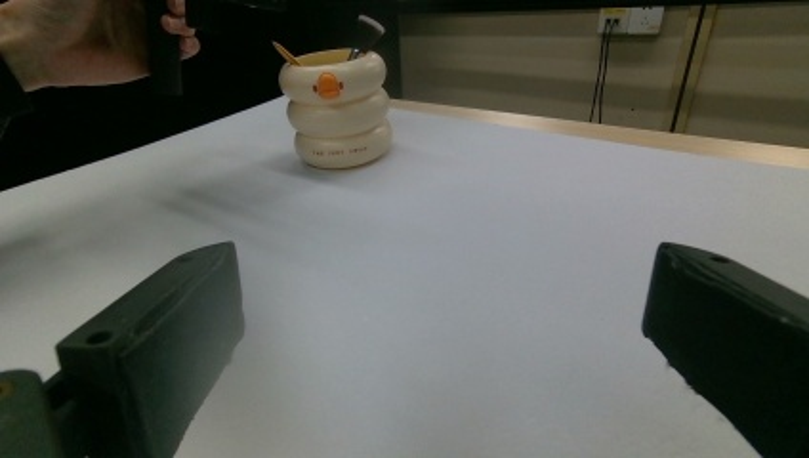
1. How wide should I open the fingers to get around the cup?
(A) 20.2 centimetres (B) 9.7 centimetres
B
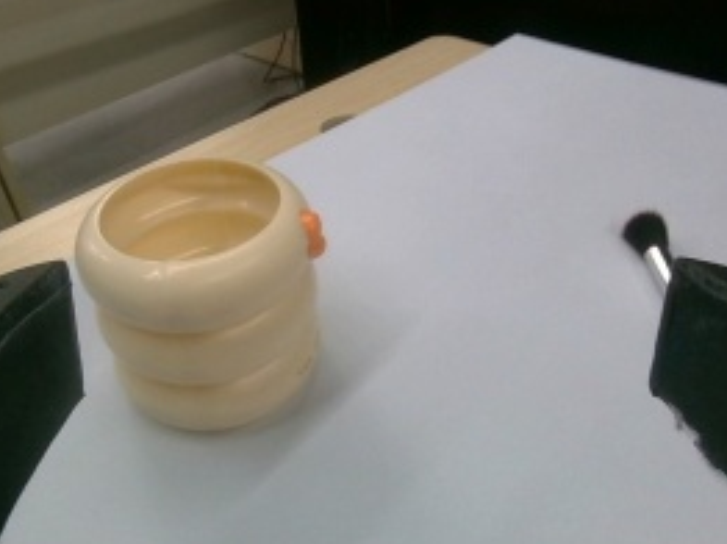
2. How wide should I open the fingers to get around the cream ringed pot?
(A) 9.9 centimetres (B) 62.2 centimetres (C) 33.7 centimetres (D) 18.2 centimetres
A
